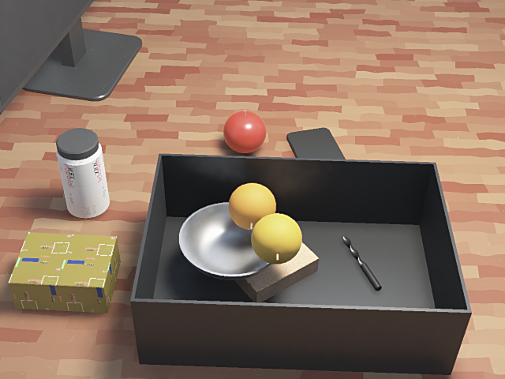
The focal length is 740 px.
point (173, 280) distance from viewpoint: 1.004 metres
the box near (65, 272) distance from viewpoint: 0.947 metres
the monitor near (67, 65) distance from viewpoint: 1.377 metres
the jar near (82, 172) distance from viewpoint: 1.029 metres
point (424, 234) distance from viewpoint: 1.052 metres
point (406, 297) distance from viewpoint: 0.990 metres
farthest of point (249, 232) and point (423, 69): Point (423, 69)
